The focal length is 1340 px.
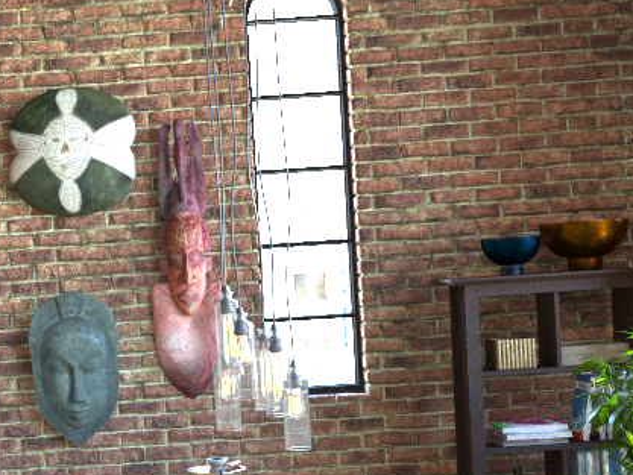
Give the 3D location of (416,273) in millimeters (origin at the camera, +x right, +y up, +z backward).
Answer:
(398, -153, -5672)

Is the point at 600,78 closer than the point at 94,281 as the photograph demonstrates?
No

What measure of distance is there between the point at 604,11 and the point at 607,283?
116 centimetres

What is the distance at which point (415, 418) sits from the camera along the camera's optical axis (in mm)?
5648

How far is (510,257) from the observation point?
5361 millimetres

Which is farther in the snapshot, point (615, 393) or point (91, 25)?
point (91, 25)

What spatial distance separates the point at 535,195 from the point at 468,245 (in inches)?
13.2

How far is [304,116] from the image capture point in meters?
5.74

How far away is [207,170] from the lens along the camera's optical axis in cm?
554

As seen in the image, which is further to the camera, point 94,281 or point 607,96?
point 607,96

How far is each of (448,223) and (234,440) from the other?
1.24 metres

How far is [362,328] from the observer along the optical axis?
18.6ft

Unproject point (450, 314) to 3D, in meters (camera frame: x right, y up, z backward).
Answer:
(0.53, -0.32, -5.69)

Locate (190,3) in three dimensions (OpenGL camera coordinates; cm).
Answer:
(-52, 96, -555)

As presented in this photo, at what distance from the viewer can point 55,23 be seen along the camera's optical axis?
5.47 m

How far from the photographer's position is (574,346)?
546cm

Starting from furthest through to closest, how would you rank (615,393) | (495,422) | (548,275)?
(495,422)
(548,275)
(615,393)

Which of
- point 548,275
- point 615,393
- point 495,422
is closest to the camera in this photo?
point 615,393

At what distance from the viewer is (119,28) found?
550cm

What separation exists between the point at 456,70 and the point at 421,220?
626 mm

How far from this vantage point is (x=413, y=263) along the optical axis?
567cm

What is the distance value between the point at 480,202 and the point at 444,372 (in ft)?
2.33

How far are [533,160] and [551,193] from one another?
16 cm
